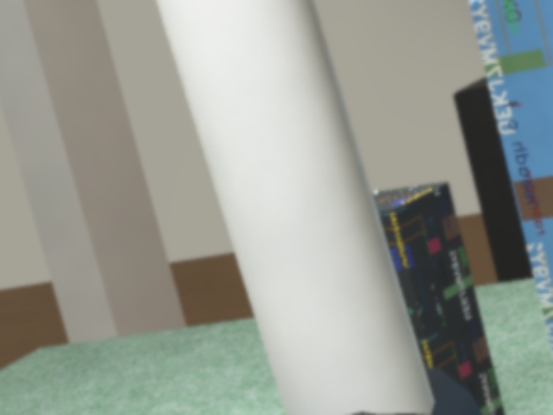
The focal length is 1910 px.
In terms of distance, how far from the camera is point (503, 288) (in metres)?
1.718

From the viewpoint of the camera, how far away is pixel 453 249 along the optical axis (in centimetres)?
121.7

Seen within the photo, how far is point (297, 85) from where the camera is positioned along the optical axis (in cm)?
81.0

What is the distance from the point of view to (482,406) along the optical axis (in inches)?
48.22

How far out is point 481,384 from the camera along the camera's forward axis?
122.6 centimetres

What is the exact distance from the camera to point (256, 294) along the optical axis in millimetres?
834
